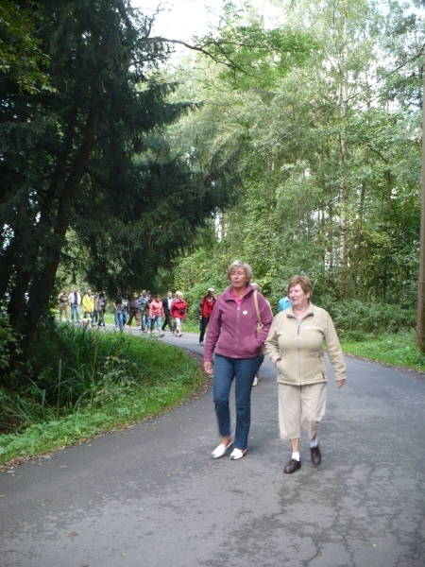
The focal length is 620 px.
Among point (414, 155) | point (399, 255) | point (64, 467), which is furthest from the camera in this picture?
point (399, 255)

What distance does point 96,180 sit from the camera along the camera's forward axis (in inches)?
516

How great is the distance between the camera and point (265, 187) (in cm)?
3294

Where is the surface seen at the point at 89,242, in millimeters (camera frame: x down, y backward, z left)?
(-810, -12242, 2430)

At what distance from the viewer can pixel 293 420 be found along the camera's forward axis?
6207mm

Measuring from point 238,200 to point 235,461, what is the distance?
305 inches

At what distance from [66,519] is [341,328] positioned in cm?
2346

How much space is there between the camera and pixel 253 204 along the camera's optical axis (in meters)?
33.1

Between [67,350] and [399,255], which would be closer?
[67,350]

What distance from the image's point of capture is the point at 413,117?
71.5ft

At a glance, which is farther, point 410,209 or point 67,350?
point 410,209

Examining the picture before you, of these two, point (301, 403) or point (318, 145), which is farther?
point (318, 145)

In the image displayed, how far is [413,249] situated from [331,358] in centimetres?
2246

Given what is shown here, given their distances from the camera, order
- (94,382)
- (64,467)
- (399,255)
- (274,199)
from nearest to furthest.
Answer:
(64,467) → (94,382) → (399,255) → (274,199)

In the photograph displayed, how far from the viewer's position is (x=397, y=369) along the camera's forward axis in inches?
631

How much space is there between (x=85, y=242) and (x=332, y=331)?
7219mm

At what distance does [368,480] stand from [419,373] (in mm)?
9896

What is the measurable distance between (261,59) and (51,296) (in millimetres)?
6999

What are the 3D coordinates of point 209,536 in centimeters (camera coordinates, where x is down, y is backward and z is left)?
(177, -434, 2)

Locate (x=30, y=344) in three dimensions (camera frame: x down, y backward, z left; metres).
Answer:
(1.21, -12.34, 3.61)

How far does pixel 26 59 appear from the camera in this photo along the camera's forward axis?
8555 millimetres

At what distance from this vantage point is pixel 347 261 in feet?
96.7

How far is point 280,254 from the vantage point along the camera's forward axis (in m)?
31.5
